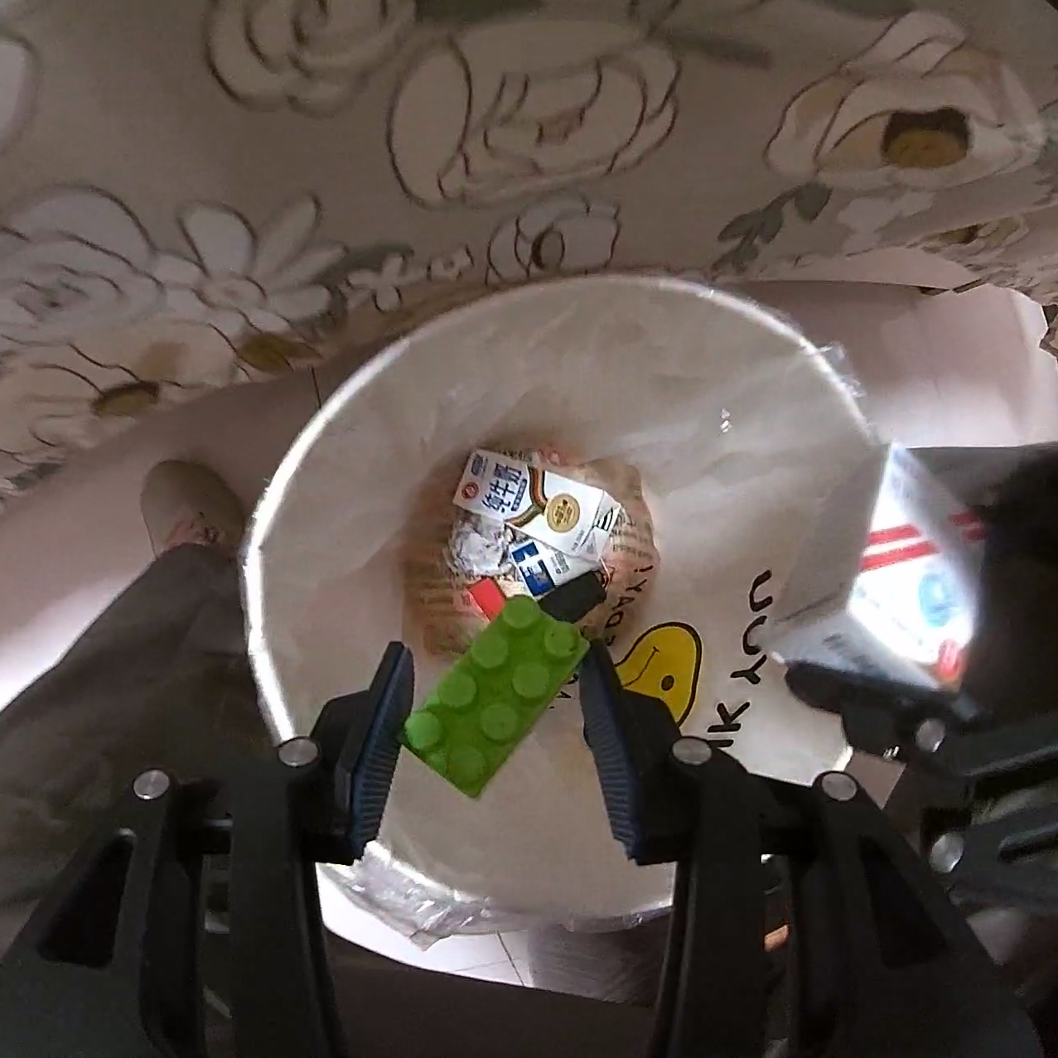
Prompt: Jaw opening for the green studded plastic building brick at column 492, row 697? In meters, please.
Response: 0.020 m

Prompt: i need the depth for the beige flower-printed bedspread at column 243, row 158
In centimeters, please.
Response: 5.7 cm

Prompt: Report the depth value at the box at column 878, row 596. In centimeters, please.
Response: 8.7 cm

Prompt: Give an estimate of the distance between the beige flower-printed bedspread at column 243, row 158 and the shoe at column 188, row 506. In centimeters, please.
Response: 36.8 cm

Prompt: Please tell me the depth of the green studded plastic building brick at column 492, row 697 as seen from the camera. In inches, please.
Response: 3.8 in

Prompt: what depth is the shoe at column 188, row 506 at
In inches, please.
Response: 14.0 in

